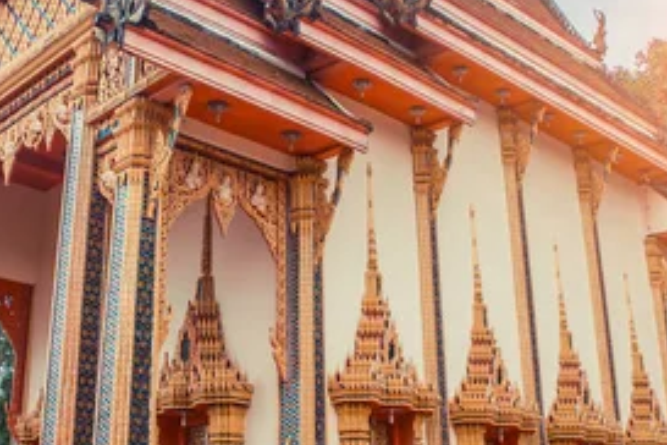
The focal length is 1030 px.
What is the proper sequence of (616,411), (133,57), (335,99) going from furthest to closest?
1. (616,411)
2. (335,99)
3. (133,57)

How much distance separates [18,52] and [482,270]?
457 cm

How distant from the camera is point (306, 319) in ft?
25.4

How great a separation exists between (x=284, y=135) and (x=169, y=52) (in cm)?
151

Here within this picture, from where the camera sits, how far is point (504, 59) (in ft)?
33.0

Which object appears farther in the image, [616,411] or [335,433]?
[616,411]

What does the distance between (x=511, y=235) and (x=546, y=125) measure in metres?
1.55

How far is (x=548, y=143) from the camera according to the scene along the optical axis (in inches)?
442

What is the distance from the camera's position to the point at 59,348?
22.3 feet

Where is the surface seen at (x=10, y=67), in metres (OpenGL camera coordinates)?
(-2.68, 1.29, -8.42)

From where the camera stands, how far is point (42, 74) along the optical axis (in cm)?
813

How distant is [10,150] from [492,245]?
4498 millimetres

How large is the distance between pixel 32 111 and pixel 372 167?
9.36 feet

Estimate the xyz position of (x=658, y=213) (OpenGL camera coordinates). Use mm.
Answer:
(3773, 105, -12262)

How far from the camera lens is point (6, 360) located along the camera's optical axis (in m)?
33.4

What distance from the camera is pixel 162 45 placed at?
21.1 feet

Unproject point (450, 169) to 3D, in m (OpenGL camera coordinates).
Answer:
(1.08, 0.49, -9.67)

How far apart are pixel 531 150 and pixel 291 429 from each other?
462 centimetres

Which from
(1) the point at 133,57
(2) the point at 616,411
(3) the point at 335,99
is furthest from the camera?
(2) the point at 616,411

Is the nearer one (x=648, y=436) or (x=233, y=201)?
(x=233, y=201)

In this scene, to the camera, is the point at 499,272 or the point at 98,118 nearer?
the point at 98,118

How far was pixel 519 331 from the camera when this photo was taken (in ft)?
31.8

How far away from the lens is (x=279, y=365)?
7.63 metres
